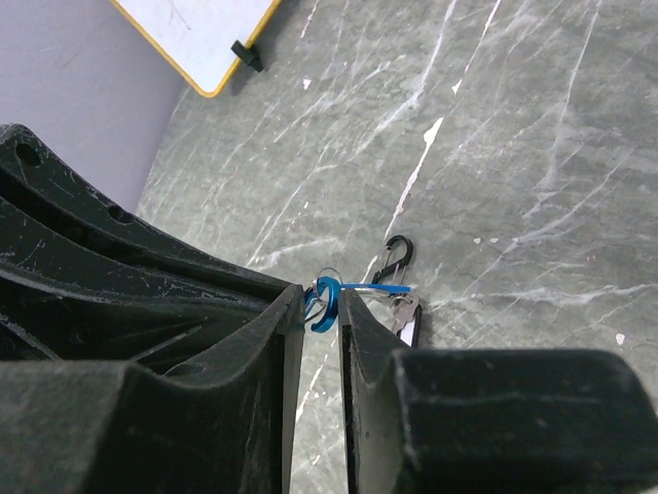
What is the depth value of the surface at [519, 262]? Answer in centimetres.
23.9 cm
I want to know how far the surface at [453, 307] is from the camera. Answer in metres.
0.262 m
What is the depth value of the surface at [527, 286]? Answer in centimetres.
23.4 cm
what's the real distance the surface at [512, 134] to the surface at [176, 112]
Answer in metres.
0.553 m
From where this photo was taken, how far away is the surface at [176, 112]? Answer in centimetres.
64.5 cm
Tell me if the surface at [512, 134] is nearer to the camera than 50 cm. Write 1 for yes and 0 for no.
1
